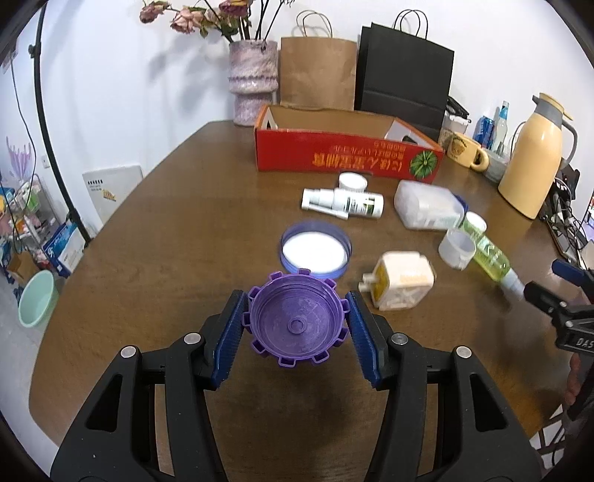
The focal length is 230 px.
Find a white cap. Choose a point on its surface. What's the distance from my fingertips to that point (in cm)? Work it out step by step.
Where the fingertips would meet: at (295, 294), depth ≈ 13.1 cm
White cap: at (349, 181), depth ≈ 30.6 cm
Forward = object depth − fingertip depth = 30.6 − 13.1 = 17.5 cm
Right of the fingertips ≈ 7.5 cm
Down from the fingertips ≈ -11.0 cm
Distance = √(forward² + right² + down²) = √(17.5² + 7.5² + (-11.0)²) = 22.0 cm
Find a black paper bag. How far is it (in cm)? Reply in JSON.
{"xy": [403, 71], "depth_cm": 42.1}
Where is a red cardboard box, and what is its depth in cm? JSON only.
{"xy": [293, 139], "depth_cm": 31.1}
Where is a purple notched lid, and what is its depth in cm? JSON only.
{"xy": [293, 318], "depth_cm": 11.3}
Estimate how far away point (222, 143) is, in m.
0.44
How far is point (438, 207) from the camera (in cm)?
24.0
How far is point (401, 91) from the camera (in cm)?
45.7
